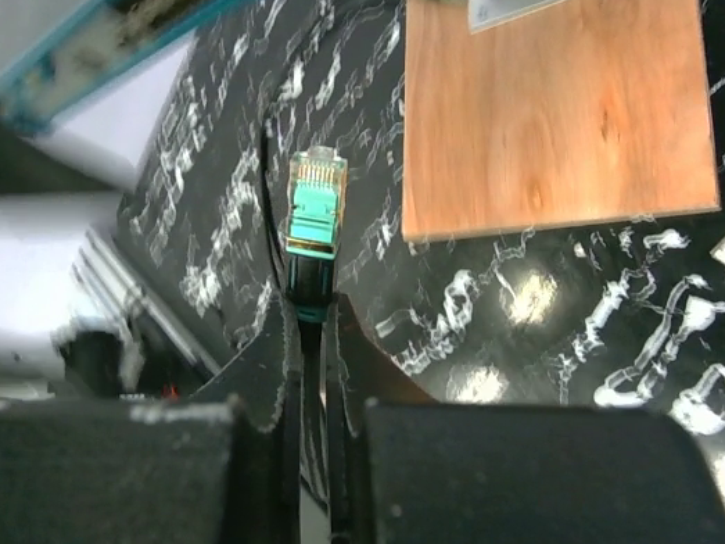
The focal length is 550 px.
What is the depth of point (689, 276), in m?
0.335
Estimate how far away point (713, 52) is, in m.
0.350
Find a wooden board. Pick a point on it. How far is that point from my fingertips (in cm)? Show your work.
Where the fingertips would meet: at (314, 303), depth ~ 14.9 cm
Wooden board: at (563, 115), depth ~ 39.2 cm
Forward = object depth - fingertip depth = 39.2 - 14.9 = 24.3 cm
Right of the fingertips ~ 17.8 cm
Down from the fingertips ~ -10.4 cm
Total distance = sqrt(forward**2 + right**2 + down**2) = sqrt(24.3**2 + 17.8**2 + (-10.4)**2) = 31.9 cm
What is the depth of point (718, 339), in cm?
32.0
